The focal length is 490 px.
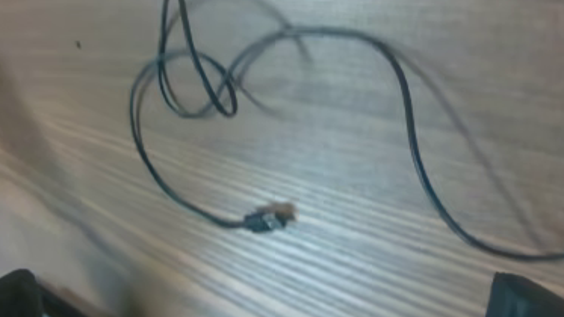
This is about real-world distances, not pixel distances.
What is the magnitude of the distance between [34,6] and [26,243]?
0.944 feet

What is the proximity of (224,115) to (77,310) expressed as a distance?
1.111 ft

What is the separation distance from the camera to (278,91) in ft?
0.96

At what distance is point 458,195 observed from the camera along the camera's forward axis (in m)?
0.25

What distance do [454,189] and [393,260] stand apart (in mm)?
58

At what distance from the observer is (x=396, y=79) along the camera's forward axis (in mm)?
246

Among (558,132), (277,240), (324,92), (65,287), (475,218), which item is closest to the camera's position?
(558,132)

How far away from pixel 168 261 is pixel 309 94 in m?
0.21

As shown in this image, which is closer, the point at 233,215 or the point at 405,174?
the point at 405,174

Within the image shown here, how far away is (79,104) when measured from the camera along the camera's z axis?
424mm

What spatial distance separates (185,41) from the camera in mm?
326

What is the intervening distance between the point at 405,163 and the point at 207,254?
18.3 cm

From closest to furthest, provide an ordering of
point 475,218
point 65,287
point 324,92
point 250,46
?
point 475,218 < point 324,92 < point 250,46 < point 65,287

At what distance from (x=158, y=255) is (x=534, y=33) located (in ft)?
1.07

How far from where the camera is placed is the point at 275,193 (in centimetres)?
31.7

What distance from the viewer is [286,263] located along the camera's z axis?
32.9 centimetres

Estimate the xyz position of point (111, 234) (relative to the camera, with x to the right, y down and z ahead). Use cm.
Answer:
(-15.7, 6.9, 45.2)

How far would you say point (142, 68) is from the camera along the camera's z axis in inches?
14.18

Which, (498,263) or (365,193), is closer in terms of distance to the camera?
(498,263)

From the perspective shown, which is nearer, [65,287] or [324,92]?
[324,92]

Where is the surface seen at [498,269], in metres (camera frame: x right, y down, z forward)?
(0.105, 0.054, 0.245)

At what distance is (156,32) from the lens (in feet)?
1.12

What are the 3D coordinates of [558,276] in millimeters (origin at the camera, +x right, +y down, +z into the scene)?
(126, 54, 230)
